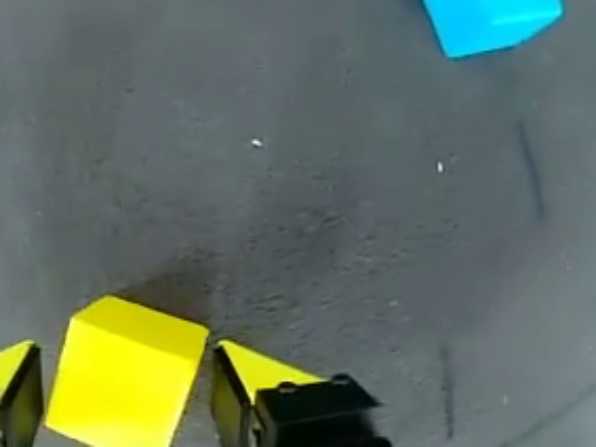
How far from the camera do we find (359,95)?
0.120 m

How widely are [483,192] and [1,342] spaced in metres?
0.152

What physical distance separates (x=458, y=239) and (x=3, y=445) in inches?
4.89

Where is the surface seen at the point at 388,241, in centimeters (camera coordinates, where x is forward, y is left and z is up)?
(12.3, -2.6, -0.5)

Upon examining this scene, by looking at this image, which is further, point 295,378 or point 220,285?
point 220,285

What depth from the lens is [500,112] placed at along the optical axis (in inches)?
5.00

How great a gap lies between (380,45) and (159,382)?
0.344 feet

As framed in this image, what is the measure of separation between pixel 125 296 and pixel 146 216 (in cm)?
2.3

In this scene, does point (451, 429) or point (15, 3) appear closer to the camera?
point (15, 3)

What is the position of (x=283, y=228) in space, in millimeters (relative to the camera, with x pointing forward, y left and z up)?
(119, 4, -1)

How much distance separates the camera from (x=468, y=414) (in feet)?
0.430

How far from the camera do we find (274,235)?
119 mm

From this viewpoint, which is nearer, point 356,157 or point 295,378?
point 295,378

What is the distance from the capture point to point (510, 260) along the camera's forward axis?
0.130 meters

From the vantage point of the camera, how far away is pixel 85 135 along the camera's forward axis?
11.1 cm

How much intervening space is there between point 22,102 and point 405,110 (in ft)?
0.365

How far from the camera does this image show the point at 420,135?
0.405 ft

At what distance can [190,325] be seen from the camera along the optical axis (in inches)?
4.45

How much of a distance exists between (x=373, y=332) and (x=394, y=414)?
29 millimetres

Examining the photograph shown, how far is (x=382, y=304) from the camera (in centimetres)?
12.4

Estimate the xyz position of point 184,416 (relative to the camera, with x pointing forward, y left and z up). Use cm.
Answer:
(11.8, 2.9, -5.6)
